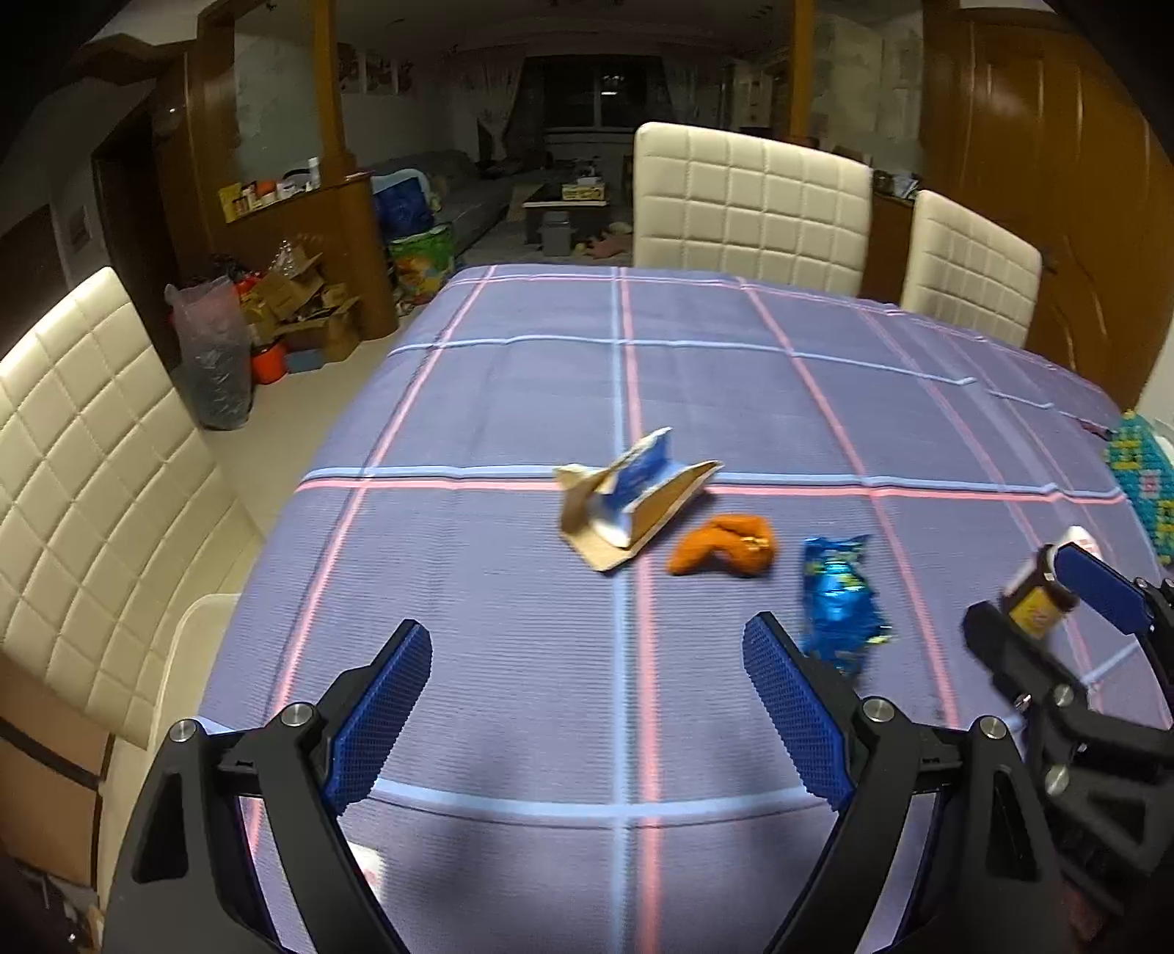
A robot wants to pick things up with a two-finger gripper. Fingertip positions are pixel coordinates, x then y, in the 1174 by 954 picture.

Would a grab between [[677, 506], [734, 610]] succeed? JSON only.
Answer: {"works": false, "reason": "blocked"}

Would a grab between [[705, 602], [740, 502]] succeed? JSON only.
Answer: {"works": true}

